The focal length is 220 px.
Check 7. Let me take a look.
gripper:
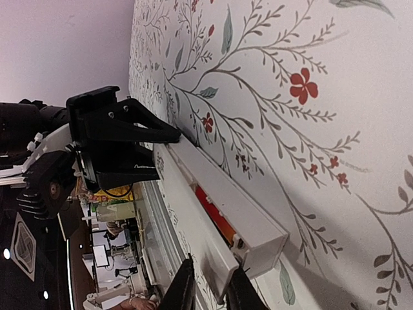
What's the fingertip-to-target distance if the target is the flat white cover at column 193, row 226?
The fingertips are 0.9 inches from the flat white cover at column 193, row 226.
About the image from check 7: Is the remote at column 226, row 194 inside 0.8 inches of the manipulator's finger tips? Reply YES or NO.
NO
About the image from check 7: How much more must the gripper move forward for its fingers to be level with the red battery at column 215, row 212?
0.8 inches ahead.
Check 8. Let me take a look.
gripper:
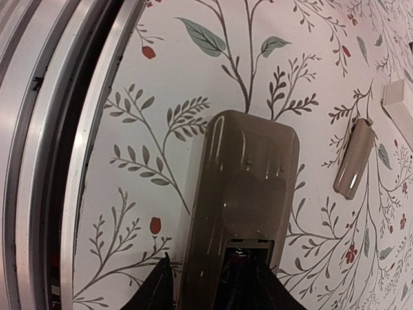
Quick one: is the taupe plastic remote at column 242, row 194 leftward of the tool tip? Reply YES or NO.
NO
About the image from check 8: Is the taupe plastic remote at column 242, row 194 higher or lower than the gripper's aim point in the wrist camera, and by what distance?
That's 1.4 inches up, gripper frame.
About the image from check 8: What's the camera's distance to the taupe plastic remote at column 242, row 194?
3.5 inches.
